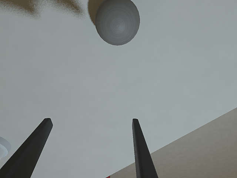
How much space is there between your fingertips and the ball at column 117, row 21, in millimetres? 133 mm.
